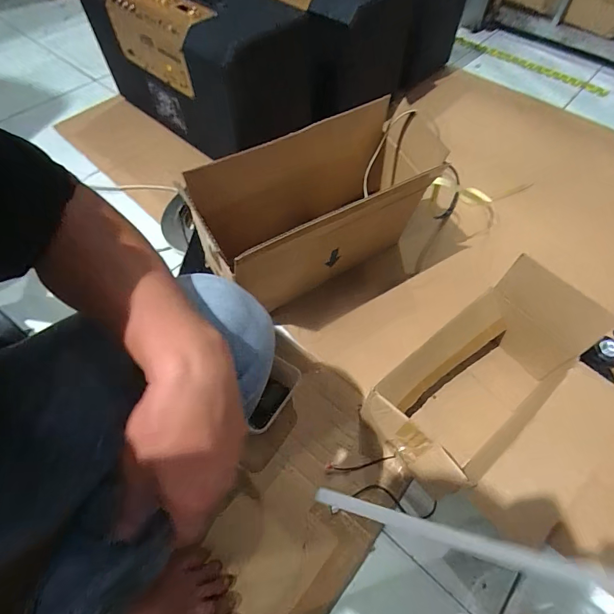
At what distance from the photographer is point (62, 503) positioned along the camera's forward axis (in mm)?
418

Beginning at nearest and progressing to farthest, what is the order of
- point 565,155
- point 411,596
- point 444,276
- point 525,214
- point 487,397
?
point 411,596 < point 487,397 < point 444,276 < point 525,214 < point 565,155

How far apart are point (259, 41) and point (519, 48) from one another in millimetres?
1214

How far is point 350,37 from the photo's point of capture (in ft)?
3.126

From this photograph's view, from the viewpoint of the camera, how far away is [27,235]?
1.245 feet

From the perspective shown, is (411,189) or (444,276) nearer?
(411,189)

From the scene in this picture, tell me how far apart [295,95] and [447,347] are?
2.881 ft

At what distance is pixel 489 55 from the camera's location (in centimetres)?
141.7

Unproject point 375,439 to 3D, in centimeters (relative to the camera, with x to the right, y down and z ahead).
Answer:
(11.8, 22.3, 65.5)

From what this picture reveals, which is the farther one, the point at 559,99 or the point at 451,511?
the point at 559,99

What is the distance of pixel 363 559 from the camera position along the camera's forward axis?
1.887 feet

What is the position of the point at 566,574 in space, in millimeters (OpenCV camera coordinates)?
(175, 179, 257)

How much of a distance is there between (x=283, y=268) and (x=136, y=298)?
1.206 feet

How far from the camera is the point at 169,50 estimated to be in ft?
2.732

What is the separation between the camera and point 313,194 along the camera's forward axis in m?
0.728

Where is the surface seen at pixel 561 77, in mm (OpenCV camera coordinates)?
(919, -829, 1307)

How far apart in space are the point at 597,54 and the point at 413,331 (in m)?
1.513

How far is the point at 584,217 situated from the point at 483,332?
0.597 m

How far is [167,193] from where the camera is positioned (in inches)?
39.53

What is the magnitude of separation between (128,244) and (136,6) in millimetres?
869

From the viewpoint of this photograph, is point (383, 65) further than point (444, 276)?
Yes

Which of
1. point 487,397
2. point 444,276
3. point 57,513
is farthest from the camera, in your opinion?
point 444,276

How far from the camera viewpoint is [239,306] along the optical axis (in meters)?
0.370
